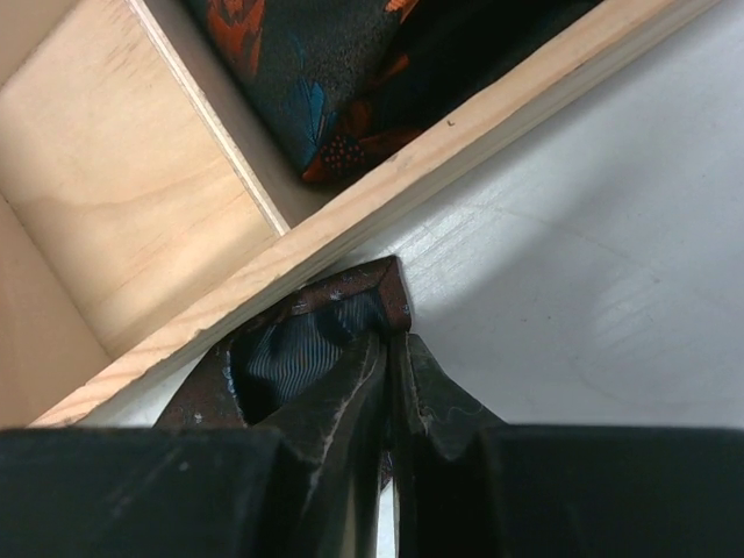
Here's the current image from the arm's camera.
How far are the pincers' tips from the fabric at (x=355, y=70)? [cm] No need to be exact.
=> 8 centimetres
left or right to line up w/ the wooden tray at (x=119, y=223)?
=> Left
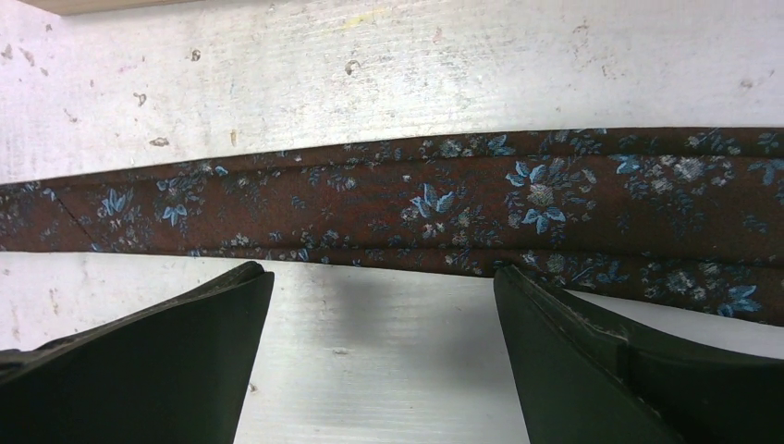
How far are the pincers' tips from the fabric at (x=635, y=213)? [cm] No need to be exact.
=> 9 centimetres
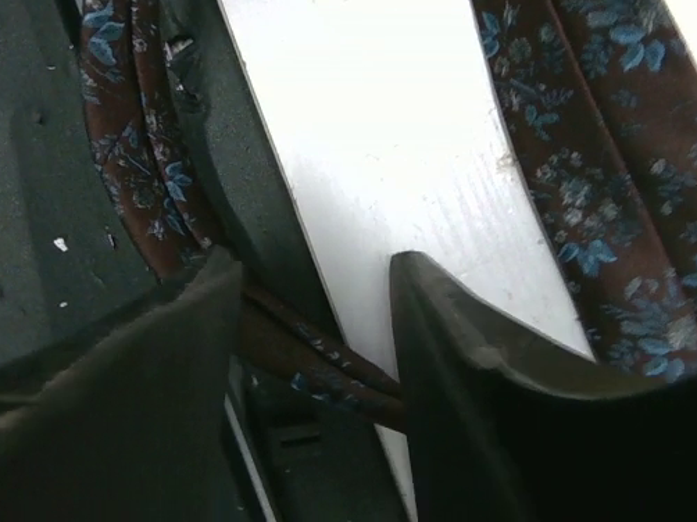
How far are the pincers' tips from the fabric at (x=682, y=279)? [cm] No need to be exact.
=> 10 centimetres
